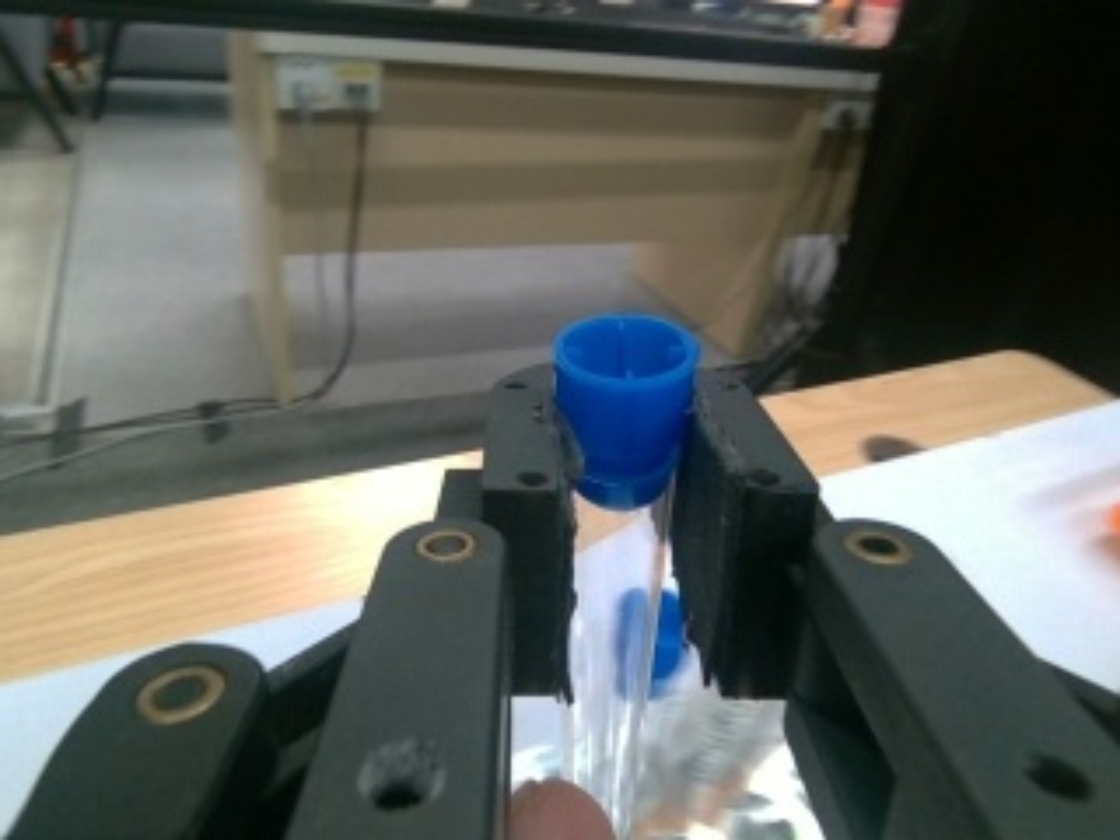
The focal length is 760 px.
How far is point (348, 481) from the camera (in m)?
0.395
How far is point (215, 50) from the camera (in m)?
3.443
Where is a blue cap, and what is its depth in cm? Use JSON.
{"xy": [624, 355], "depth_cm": 11.6}
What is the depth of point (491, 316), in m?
2.053
